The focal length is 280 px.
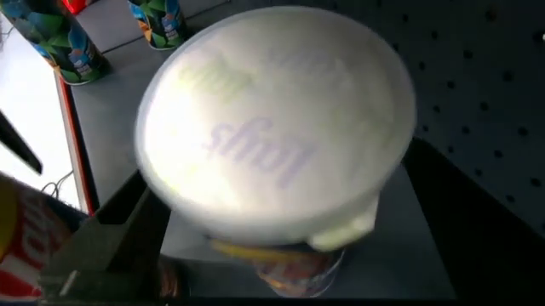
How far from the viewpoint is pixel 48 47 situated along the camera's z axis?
0.347 meters

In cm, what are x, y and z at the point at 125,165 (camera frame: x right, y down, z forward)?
(-16.2, 1.1, 31.3)

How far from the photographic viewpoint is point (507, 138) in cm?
17.0

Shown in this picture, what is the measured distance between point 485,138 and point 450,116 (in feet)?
0.087

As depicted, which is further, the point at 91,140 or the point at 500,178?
the point at 91,140

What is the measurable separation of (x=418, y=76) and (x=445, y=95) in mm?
25

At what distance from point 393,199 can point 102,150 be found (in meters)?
0.322

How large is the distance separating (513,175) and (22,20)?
48.8 centimetres

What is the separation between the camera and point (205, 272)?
0.243 meters

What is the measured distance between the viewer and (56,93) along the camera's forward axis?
40.7cm

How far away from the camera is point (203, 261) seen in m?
0.249

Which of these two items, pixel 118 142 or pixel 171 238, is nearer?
pixel 171 238

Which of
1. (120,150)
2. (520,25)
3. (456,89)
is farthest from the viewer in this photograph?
(120,150)

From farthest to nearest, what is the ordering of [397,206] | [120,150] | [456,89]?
[120,150], [397,206], [456,89]

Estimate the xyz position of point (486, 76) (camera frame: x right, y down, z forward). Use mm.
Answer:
(128, -47, 164)

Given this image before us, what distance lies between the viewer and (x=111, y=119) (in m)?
0.355

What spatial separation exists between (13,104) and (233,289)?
0.442 m

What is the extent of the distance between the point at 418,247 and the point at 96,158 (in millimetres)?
344

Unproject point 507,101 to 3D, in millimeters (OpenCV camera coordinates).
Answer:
(136, -31, 161)

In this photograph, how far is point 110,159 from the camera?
320mm

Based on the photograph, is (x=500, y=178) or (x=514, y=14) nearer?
(x=514, y=14)

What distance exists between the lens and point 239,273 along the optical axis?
240 millimetres

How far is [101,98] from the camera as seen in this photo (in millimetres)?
379
